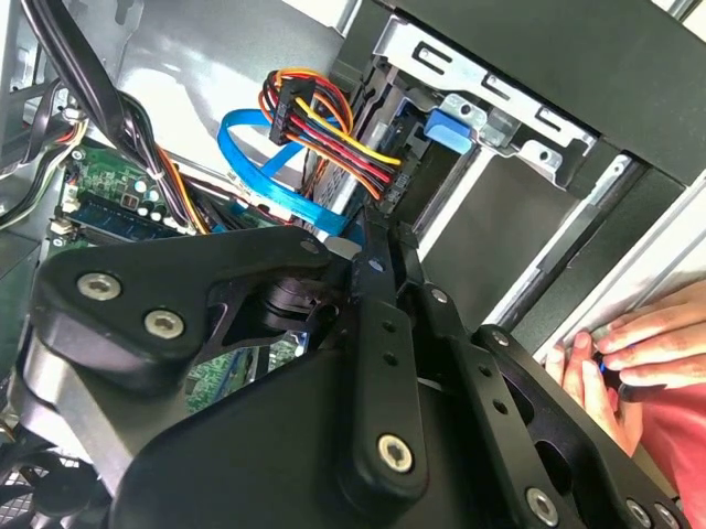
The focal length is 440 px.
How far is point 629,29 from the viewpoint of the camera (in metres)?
0.127

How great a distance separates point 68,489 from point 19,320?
138 mm

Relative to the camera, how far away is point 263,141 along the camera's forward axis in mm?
309

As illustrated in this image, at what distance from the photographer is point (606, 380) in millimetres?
410

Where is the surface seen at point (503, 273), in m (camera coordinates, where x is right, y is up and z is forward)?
(0.070, -0.006, 0.202)

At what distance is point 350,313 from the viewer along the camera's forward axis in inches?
3.89

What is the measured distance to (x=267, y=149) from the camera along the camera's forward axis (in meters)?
0.312

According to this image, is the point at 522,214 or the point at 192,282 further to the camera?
the point at 522,214

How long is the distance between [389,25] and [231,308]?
3.65 inches

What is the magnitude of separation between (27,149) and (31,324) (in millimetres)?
203

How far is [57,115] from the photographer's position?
25.0 cm

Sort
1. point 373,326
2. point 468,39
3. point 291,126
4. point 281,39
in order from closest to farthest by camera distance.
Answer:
point 373,326 → point 468,39 → point 291,126 → point 281,39

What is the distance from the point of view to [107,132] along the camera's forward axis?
204 mm

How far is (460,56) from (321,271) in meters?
0.079

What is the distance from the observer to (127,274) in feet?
0.253

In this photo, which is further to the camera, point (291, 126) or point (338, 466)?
point (291, 126)

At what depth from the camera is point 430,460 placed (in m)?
0.076

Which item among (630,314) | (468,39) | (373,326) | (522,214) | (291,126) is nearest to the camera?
(373,326)

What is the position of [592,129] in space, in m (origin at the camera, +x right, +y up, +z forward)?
(0.080, 0.044, 0.143)

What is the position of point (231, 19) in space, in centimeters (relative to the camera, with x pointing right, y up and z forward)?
(-7.5, 15.0, 26.9)

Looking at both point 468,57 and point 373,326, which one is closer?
point 373,326

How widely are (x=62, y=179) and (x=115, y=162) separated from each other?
0.137 ft

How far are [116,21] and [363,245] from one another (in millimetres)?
186
